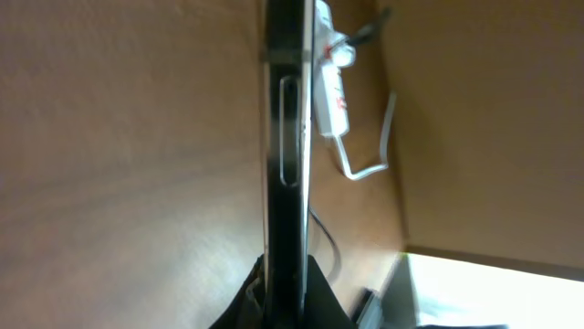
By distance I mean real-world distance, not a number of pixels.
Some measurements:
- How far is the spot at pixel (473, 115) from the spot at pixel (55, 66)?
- 74.3 cm
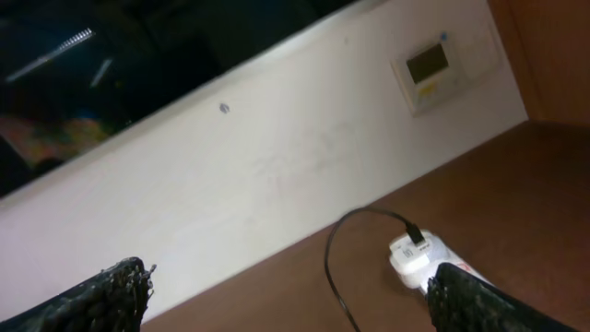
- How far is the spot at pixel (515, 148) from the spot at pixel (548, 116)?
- 10.6 cm
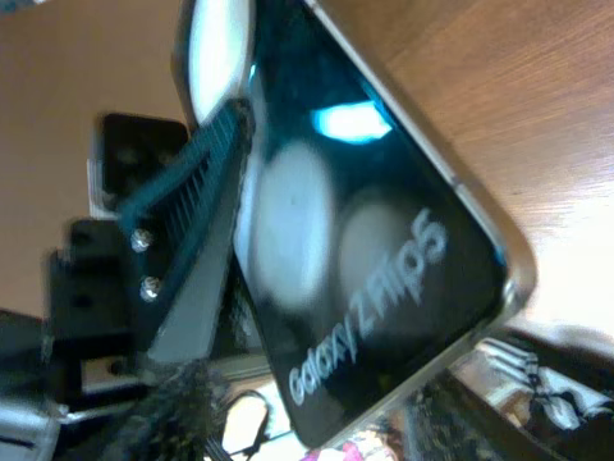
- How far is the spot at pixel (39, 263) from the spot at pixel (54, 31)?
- 41.6 cm
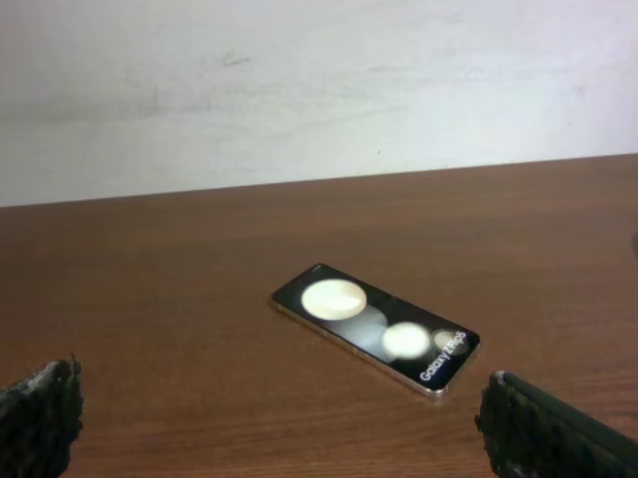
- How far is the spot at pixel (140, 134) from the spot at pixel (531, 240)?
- 49.2 cm
